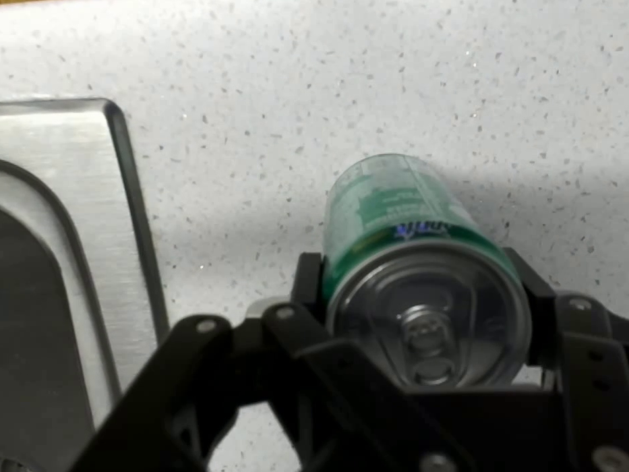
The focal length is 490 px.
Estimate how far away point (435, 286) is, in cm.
13.0
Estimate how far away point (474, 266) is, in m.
0.129
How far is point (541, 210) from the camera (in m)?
0.238
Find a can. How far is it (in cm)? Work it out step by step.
Location: (423, 288)
Endpoints: (323, 270), (515, 270)
Size in the image = 515 - 323 = 192 px
True size: about 5.1 cm
Distance = focal length * true size / size in the image = 490 * 5.1 / 192 = 13.0 cm
